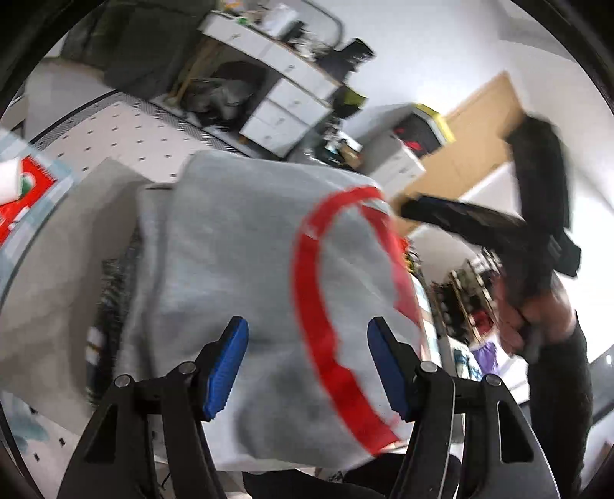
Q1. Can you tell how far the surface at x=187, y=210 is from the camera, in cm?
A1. 14.5cm

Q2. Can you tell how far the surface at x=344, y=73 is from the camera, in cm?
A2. 100.4cm

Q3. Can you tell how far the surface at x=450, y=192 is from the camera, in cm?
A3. 192.2cm

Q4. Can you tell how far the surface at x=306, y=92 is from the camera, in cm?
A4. 104.5cm

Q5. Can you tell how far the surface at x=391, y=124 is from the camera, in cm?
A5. 148.6cm

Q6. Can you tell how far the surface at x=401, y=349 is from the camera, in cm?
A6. 8.3cm

